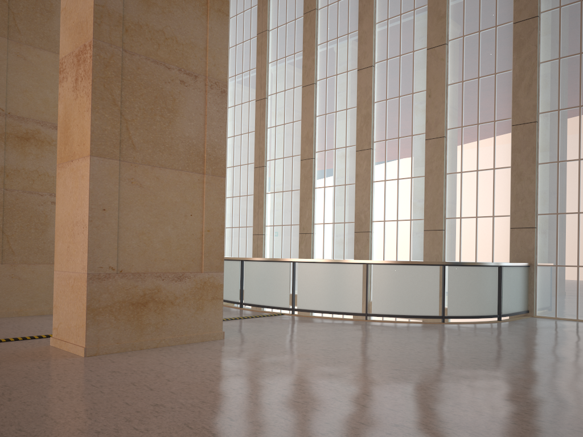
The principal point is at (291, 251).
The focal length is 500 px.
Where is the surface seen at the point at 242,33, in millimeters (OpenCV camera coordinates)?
(-2649, -11883, 27418)

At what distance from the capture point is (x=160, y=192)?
9.87m

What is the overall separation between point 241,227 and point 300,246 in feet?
15.1

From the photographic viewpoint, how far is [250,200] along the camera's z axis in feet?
87.6

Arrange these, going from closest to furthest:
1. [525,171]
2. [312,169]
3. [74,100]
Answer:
[74,100]
[525,171]
[312,169]

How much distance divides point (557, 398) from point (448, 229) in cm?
1265

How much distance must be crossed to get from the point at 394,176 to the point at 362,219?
223 centimetres

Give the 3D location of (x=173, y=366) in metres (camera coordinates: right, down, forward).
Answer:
(-1.91, 1.87, 8.15)

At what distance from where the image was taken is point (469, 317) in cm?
1459

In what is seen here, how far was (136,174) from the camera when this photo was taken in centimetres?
950

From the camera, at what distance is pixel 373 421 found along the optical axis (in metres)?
5.61

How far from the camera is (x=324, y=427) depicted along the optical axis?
5.39 m

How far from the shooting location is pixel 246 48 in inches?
1069

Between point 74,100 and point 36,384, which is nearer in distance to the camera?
point 36,384

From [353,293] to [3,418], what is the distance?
34.9 feet

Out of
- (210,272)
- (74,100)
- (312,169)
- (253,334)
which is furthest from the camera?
(312,169)

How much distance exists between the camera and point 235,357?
898cm

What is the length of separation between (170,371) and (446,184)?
14.2 meters

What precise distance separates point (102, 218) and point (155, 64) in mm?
3215

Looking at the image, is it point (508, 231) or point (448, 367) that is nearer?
point (448, 367)

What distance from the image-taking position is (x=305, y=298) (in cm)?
1554

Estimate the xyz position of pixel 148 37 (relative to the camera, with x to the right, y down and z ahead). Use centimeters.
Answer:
(-274, -410, 967)

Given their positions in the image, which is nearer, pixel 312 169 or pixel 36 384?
pixel 36 384
